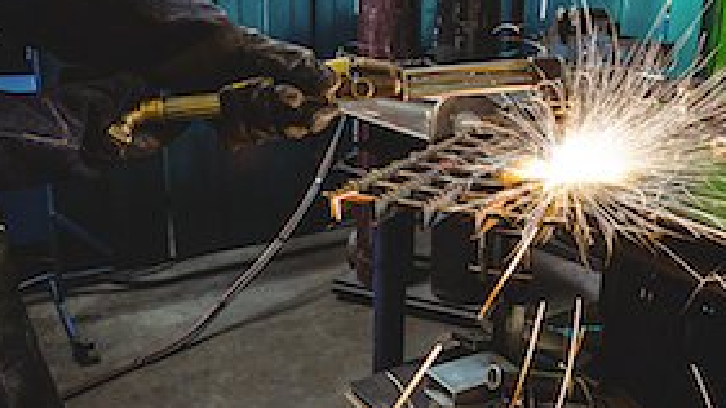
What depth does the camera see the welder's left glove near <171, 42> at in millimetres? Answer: 946
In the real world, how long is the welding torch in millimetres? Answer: 503
